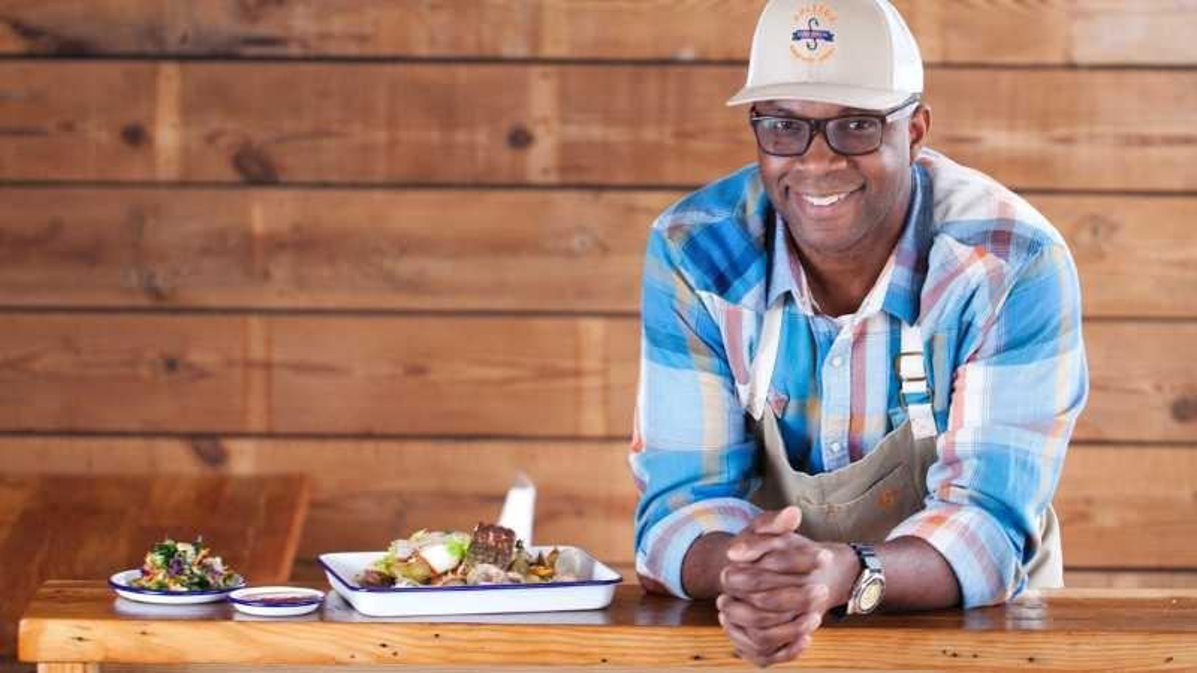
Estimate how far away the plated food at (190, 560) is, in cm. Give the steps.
Opposite edges: (135, 582), (242, 577)
Real size ≈ 10.8 cm
Apparent size = √((242 - 135)² + (582 - 577)²) = 107 px
Focal length ≈ 2950 px
Distance from the camera = focal length · real size / apparent size = 2950 · 10.8 / 107 = 297.8 cm
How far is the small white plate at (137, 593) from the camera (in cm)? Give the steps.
Opposite edges: (108, 582), (226, 597)
Real size ≈ 11.7 cm
Apparent size = √((226 - 108)² + (597 - 582)²) = 119 px
Distance from the camera = focal length · real size / apparent size = 2950 · 11.7 / 119 = 290.0 cm
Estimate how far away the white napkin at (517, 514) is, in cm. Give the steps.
Opposite edges: (525, 474), (518, 540)
Real size ≈ 9.6 cm
Apparent size = √((525 - 518)² + (540 - 474)²) = 66 px
Distance from the camera = focal length · real size / apparent size = 2950 · 9.6 / 66 = 429.1 cm
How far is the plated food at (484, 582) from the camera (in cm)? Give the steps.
Opposite edges: (327, 581), (618, 573)
Real size ≈ 29.0 cm
Apparent size = √((618 - 327)² + (581 - 573)²) = 291 px
Distance from the camera = focal length · real size / apparent size = 2950 · 29.0 / 291 = 294.0 cm
